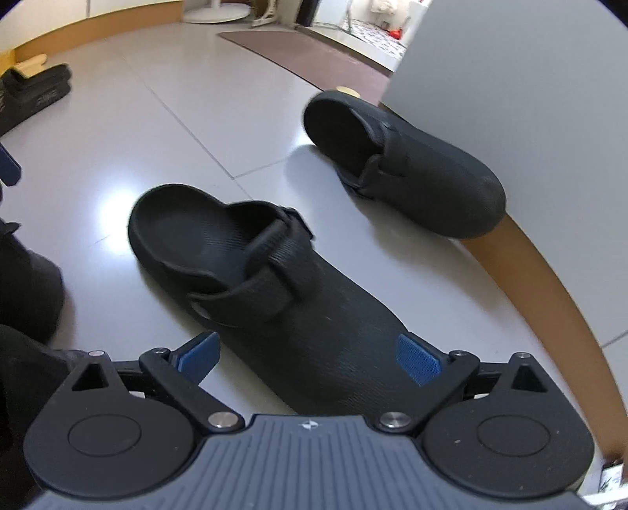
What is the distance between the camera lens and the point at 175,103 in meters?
0.386

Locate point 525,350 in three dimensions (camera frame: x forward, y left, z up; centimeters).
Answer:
(31.7, -30.0, -12.1)

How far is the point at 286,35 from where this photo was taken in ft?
2.474

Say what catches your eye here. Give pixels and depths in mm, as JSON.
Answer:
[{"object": "tiled floor", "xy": [188, 130], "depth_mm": 355}, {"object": "wooden skirting", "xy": [550, 283], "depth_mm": 291}]

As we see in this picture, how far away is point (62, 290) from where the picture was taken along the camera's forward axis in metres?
0.190

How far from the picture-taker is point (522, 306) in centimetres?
34.0

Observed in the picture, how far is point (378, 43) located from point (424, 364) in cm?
164.7

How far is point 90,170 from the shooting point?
27.4 centimetres

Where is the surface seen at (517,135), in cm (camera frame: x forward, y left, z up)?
(24.4, -23.0, 14.6)

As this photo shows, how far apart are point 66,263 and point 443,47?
18.63 inches

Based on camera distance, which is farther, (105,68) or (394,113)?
(105,68)

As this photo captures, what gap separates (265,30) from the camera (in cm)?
75.6

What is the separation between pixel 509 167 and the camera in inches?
10.69

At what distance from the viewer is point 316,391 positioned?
0.615 feet

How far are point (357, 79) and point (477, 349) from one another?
2.215ft

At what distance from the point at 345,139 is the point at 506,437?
365 millimetres

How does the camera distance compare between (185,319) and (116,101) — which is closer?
(185,319)
